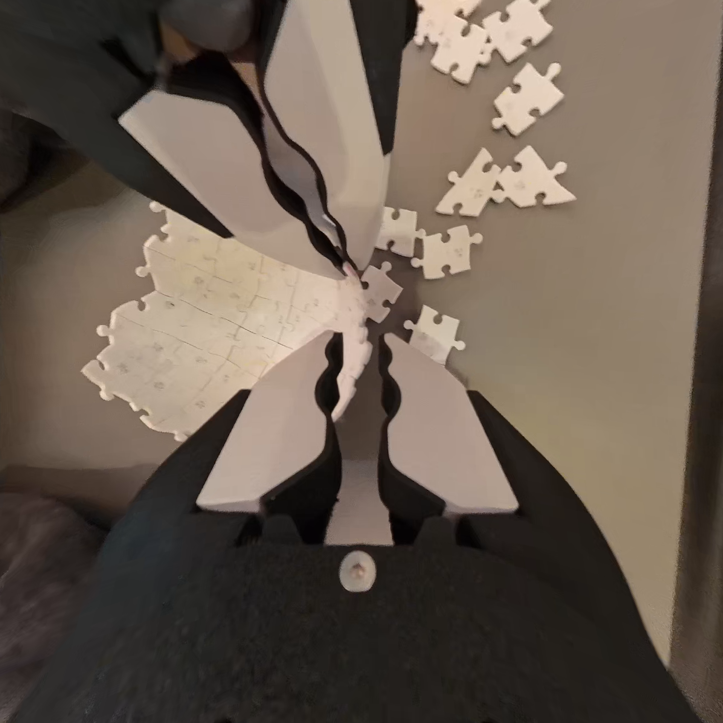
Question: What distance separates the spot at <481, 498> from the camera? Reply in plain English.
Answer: 64mm, roughly.

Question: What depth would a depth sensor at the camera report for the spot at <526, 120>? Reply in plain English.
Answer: Roughly 171mm from the viewpoint.

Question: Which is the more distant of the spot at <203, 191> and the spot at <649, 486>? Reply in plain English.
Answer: The spot at <649, 486>.

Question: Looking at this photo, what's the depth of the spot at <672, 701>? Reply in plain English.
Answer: Depth: 41mm.

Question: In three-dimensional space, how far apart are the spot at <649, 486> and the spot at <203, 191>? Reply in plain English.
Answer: It comes to 239mm.

